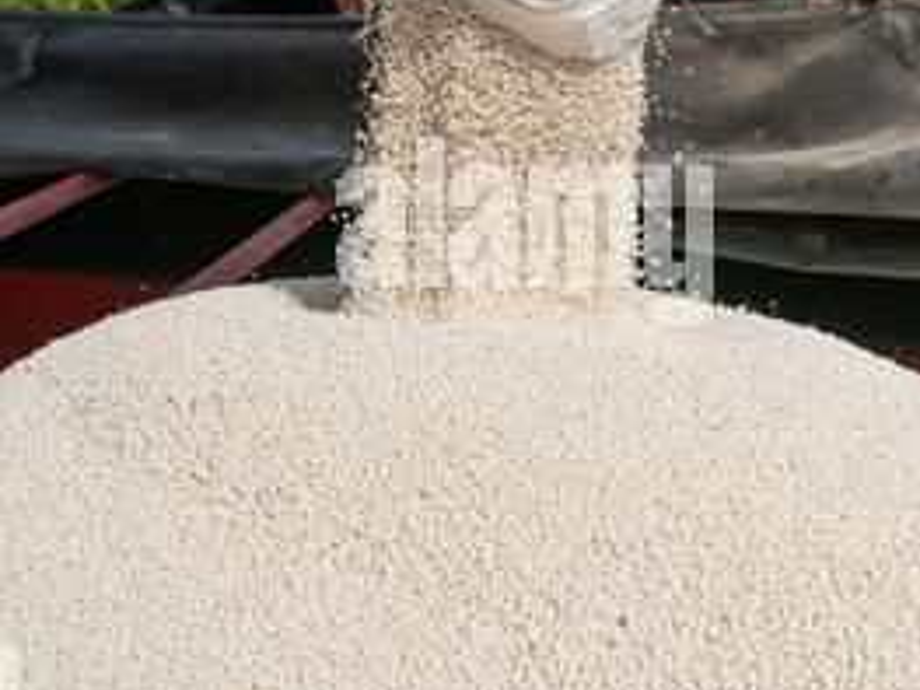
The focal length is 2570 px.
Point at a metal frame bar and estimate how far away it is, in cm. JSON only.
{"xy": [260, 246], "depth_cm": 326.1}
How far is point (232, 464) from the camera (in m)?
2.53
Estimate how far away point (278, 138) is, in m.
3.49
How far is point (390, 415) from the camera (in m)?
2.54
